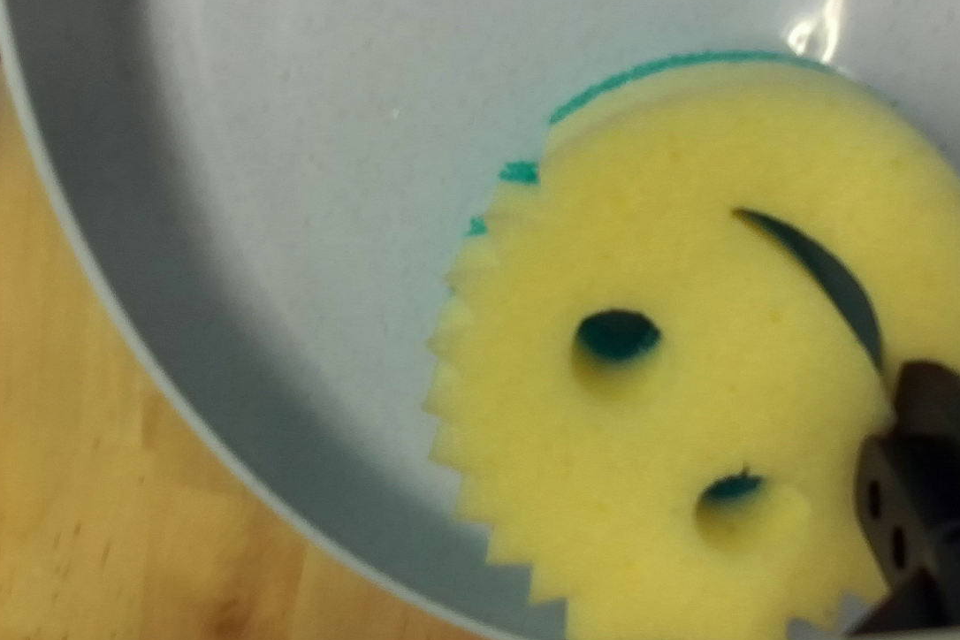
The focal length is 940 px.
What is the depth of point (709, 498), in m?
0.166
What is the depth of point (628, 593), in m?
0.162
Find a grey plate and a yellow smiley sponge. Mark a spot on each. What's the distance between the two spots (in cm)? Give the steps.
Grey plate: pixel (279, 120), depth ≈ 16.6 cm
Yellow smiley sponge: pixel (657, 402), depth ≈ 14.9 cm
Gap across the image ≈ 8.3 cm
Depth gap = 16.6 - 14.9 = 1.7 cm
Distance = sqrt(gap across the image^2 + depth gap^2) = sqrt(8.3^2 + 1.7^2) = 8.5 cm
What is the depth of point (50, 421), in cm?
19.9
